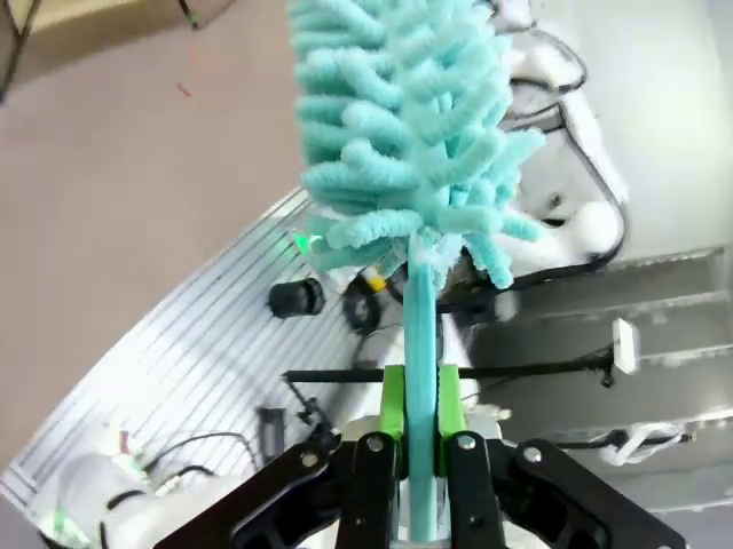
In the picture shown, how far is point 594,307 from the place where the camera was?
3.389 metres

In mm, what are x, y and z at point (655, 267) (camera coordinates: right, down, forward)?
(2788, -130, 3361)

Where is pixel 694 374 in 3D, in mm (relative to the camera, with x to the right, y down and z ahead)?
(2253, 651, 2185)

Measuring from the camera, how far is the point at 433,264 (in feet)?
0.445

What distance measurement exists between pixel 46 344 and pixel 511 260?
2.637 ft

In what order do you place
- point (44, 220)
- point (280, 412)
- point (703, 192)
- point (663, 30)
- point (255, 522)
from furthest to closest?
point (703, 192), point (663, 30), point (280, 412), point (44, 220), point (255, 522)

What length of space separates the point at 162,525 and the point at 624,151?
12.569 ft

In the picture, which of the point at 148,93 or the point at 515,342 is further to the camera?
the point at 515,342

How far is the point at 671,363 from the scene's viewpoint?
2391mm

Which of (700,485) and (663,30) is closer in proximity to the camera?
(700,485)

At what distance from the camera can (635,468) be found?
2.002m

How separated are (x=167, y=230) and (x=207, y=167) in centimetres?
13.9

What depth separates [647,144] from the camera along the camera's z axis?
2.827 metres

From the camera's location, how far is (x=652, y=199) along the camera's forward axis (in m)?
3.113

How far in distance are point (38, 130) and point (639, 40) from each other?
3586mm

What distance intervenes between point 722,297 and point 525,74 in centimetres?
308.2

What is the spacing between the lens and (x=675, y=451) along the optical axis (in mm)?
1910

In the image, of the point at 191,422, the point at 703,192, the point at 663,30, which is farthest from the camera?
the point at 703,192

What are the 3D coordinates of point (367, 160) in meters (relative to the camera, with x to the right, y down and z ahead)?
(0.000, -0.036, 0.121)

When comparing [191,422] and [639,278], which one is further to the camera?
[639,278]

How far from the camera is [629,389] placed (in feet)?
8.070

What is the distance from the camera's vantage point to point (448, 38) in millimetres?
120

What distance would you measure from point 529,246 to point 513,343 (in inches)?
116.60
